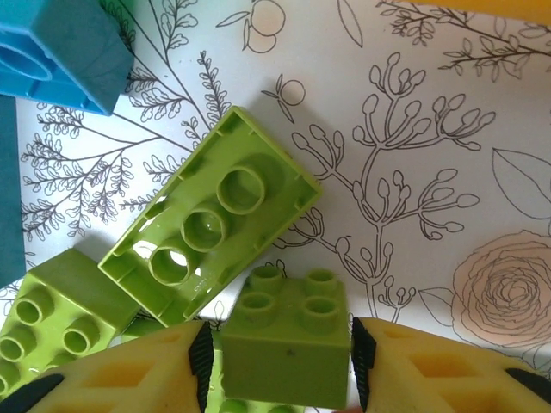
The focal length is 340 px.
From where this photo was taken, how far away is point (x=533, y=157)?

Roughly 3.5 in from the viewpoint.

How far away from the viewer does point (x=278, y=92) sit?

3.7 in from the camera.

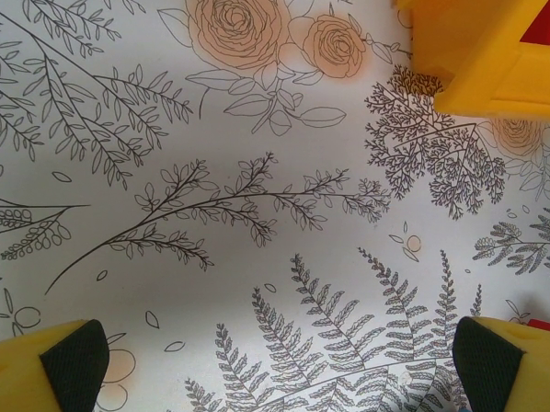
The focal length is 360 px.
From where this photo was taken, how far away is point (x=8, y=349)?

Roughly 2.9 in from the viewpoint.

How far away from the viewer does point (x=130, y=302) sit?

4.7 in from the camera.

